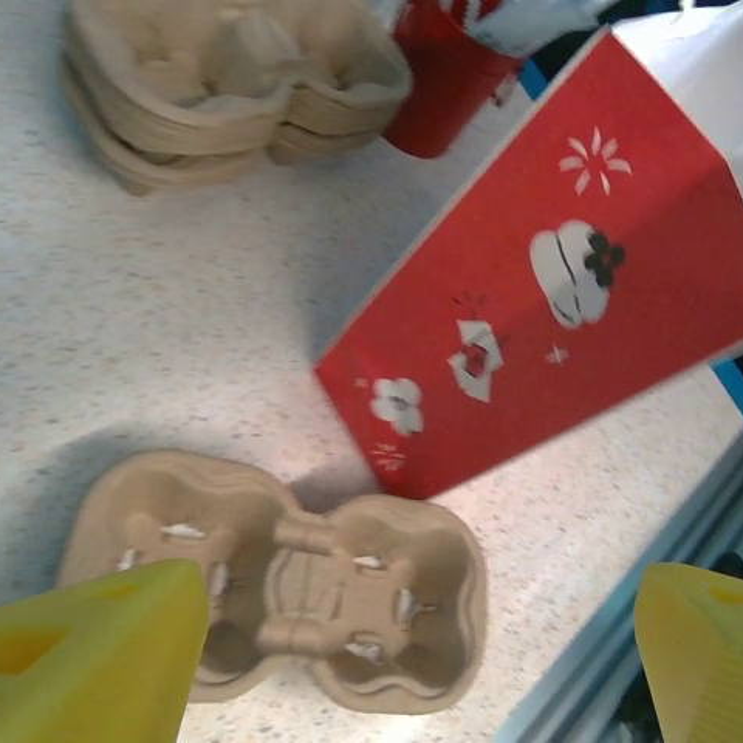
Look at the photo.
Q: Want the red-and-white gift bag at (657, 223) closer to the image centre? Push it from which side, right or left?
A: Right.
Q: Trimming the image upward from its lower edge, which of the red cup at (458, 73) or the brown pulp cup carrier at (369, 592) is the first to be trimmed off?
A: The brown pulp cup carrier.
